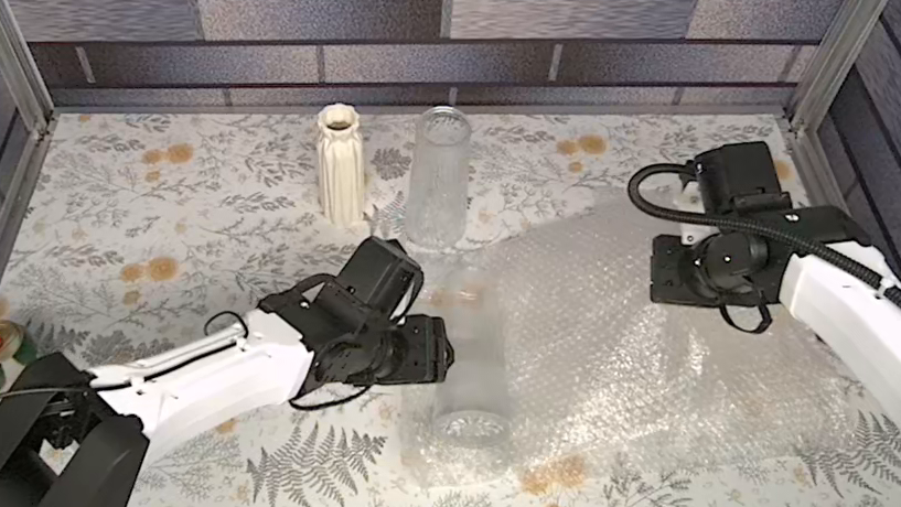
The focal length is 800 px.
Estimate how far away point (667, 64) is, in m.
1.219
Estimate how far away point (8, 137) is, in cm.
120.6
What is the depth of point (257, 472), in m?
0.885
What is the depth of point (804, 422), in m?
0.899
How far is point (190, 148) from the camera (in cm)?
119.7
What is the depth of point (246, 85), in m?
1.242
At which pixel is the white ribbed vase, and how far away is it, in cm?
(340, 125), 98.7 cm
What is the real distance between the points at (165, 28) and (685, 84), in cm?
79.5
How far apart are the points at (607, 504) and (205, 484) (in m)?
0.438
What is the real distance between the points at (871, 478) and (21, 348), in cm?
94.0
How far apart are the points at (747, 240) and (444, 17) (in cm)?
63.1
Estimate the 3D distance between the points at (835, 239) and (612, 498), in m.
0.415
